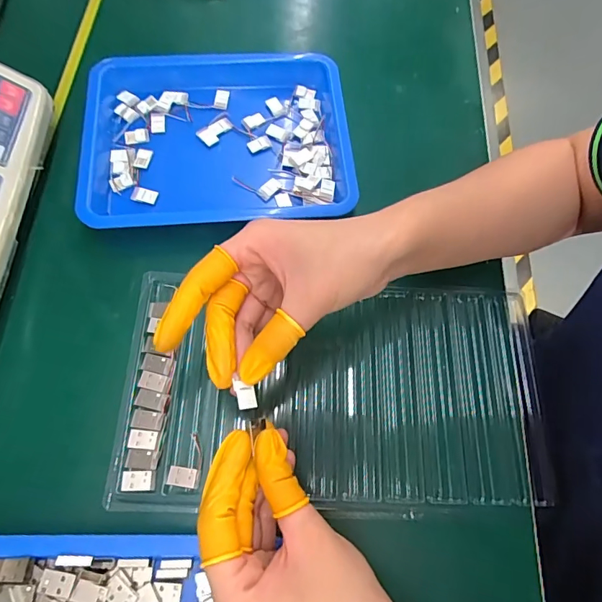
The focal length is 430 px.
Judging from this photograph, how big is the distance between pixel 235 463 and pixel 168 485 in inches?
3.53

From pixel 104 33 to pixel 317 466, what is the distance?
0.53 m

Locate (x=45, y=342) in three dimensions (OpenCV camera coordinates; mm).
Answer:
(-188, 30, 320)

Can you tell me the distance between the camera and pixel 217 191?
1.191 ft

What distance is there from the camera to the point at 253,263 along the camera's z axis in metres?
0.24

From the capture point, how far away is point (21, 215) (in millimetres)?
326

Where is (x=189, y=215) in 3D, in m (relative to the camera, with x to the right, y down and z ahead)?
(-0.085, -0.065, 0.331)

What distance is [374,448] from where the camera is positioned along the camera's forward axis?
301mm

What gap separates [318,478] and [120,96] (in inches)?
14.37

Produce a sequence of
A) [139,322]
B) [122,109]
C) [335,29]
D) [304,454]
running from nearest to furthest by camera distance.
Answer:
[304,454]
[139,322]
[122,109]
[335,29]

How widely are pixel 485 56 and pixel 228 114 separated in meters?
1.50

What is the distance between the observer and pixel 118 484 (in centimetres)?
27.4

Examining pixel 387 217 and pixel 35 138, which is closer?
pixel 387 217

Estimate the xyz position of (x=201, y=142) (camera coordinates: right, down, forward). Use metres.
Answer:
(-0.087, -0.138, 0.380)

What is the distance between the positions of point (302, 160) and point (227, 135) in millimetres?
71

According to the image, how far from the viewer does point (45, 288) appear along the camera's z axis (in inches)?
13.15

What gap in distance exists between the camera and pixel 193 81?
39.8 cm

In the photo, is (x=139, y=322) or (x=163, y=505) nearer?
(x=163, y=505)

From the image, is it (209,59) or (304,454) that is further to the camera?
(209,59)

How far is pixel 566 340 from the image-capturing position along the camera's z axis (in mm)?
303

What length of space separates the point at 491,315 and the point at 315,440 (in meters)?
0.17

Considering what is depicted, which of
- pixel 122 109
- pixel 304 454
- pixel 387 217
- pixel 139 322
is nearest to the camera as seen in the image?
pixel 387 217

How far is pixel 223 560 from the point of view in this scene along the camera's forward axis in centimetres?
18.9
